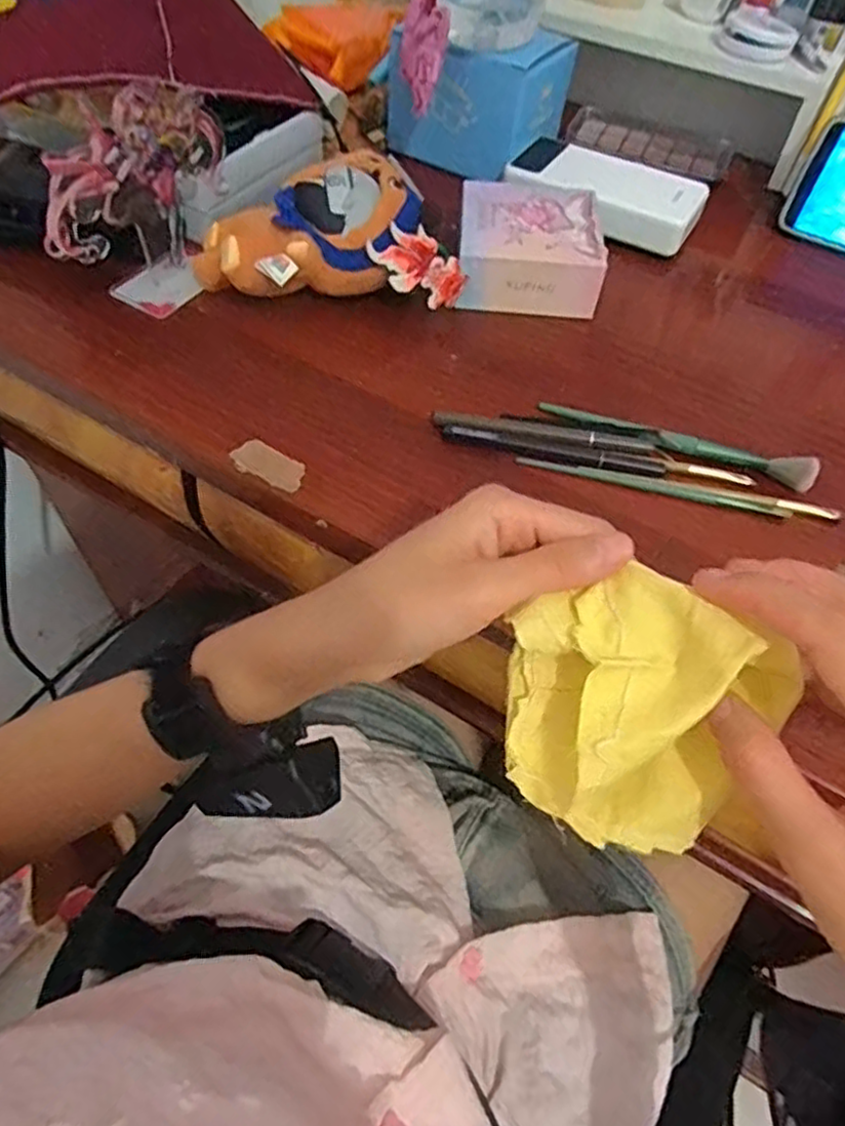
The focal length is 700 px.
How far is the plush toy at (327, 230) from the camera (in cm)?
44.8
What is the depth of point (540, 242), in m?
0.46
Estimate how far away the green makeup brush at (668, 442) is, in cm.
40.1
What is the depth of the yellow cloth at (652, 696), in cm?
24.8
